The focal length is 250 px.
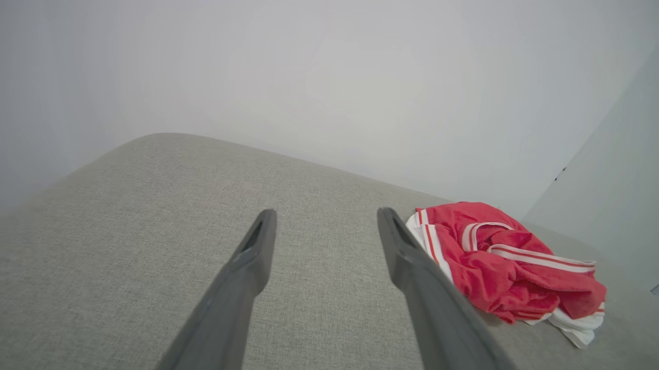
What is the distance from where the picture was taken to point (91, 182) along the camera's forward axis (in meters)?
0.296

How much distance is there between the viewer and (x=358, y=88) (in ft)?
1.936

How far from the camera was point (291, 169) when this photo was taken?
0.438 meters

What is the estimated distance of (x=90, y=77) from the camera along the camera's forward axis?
559mm

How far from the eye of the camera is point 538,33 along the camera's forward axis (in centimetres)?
55.3

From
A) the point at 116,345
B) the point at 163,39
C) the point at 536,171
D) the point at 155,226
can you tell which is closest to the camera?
the point at 116,345

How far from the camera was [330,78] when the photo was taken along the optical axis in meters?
0.576

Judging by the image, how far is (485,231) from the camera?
32.8cm

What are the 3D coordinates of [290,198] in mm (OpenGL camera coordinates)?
(-55, -29, -364)

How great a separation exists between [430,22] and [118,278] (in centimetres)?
66.6

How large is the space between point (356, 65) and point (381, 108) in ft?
0.394

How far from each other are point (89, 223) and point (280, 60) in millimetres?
455

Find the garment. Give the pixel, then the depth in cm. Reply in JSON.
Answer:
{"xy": [505, 266], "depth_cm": 25.3}

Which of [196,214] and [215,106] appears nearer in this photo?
[196,214]

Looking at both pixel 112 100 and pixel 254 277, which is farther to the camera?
pixel 112 100

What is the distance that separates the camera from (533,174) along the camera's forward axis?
0.747 metres

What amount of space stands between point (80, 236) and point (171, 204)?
87 mm

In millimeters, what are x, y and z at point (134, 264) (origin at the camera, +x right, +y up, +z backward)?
(-177, -79, -223)
